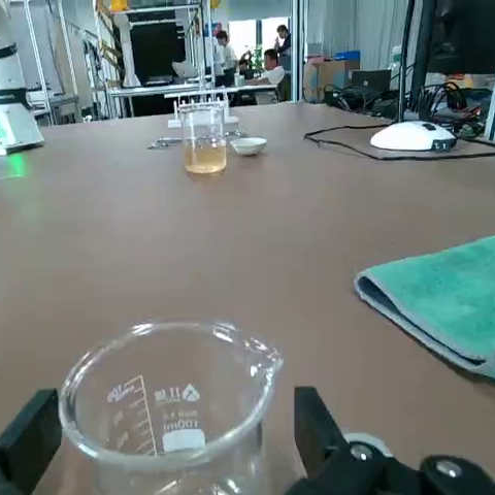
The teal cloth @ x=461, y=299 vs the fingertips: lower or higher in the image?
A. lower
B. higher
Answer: B.
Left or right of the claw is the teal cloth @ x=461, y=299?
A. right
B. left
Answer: A.
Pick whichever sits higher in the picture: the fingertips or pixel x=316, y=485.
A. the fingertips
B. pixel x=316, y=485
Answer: A.
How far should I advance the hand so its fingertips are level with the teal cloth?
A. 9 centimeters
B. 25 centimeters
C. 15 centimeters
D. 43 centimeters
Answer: A.
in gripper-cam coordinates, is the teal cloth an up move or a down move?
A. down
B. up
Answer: B.
